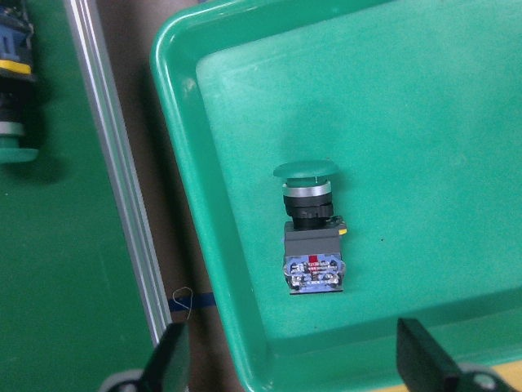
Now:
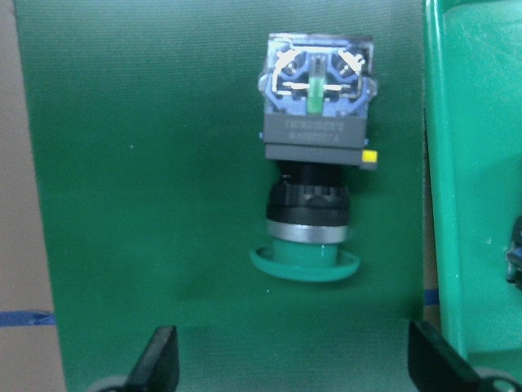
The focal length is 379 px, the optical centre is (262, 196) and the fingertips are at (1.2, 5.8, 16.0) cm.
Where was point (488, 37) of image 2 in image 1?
[236, 76]
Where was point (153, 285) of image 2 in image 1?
out of view
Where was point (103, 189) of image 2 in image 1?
out of view
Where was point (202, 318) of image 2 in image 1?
out of view
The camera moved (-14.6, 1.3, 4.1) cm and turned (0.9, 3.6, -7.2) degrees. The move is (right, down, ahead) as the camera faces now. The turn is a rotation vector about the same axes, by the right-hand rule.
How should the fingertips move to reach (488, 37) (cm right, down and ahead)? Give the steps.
Same point in image 1: (236, 76)
Lens distortion: small
With the camera's turn undone = (236, 76) rotated by (-0.9, -3.6, 7.2) degrees = (227, 78)
Shift in x = 227 - 488 = -261 px
Pixels from centre = 227 - 262 = -35 px
Depth = (focal length * move right - pixels from centre * move ahead) / shift = (379 * (-14.6) - (-35) * 4.1) / (-261) = (-5533.4 - (-143.5)) / (-261) = -5389.9 / (-261) = 20.7 cm
Right of the camera = (x - centre x) * depth / focal length = (488 - 262) * 20.7 / 379 = 12.3 cm
Down from the camera = (y - centre y) * depth / focal length = (37 - 196) * 20.7 / 379 = -8.7 cm
Offset = (right, down, depth) - fingertips = (12.3, -8.7, 20.7) - (1.2, 5.8, 16.0) = (11.1, -14.5, 4.7) cm
If I closed now, would that point be between the fingertips? no
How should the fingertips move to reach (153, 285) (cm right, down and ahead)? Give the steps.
Same point in image 1: out of view, so can't triangulate
Estimated depth ~ 15.2 cm
Right of the camera = (x - centre x) * depth / focal length = (153 - 262) * 15.2 / 379 = -4.4 cm
Down from the camera = (y - centre y) * depth / focal length = (285 - 196) * 15.2 / 379 = 3.6 cm
Offset = (right, down, depth) - fingertips = (-4.4, 3.6, 15.2) - (1.2, 5.8, 16.0) = (-5.6, -2.2, -0.8) cm
If I closed now, would that point be between the fingertips? no
